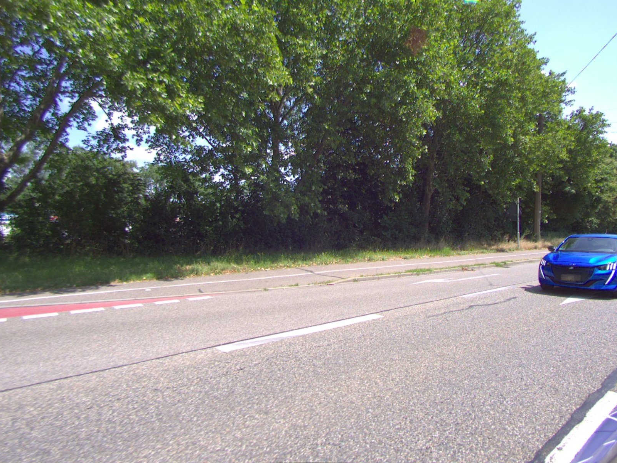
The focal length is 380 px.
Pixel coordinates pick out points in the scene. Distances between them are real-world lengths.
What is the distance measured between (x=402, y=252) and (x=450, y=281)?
27.9 ft

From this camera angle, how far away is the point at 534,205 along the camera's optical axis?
3178 centimetres

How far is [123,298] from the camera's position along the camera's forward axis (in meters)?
8.29

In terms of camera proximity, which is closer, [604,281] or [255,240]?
[604,281]

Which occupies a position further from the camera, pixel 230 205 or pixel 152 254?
pixel 230 205

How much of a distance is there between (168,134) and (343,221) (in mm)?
16800

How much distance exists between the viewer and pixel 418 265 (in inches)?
583

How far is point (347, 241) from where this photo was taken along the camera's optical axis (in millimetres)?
21703

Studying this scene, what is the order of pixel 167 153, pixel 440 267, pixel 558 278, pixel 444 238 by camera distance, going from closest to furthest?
pixel 558 278, pixel 440 267, pixel 167 153, pixel 444 238

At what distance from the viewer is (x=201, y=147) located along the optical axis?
2390cm

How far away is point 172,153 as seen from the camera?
2376cm

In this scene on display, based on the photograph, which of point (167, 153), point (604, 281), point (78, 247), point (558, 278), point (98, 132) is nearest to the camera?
point (604, 281)

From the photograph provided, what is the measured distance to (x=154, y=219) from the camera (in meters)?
16.5

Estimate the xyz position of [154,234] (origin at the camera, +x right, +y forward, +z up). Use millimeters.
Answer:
(-6664, 16609, -95)

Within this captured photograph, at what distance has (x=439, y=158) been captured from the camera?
94.6 feet

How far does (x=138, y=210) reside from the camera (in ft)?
58.0

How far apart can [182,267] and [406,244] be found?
15.5 m

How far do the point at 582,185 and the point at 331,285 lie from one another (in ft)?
102

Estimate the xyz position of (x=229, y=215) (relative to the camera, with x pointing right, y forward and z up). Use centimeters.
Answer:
(-373, 1806, 70)

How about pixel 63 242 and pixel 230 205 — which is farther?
pixel 230 205

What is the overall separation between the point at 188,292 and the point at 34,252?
951 cm

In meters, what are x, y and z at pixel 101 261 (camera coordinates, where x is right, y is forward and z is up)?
(-7.04, 13.07, -0.97)

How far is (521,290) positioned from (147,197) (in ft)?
49.9
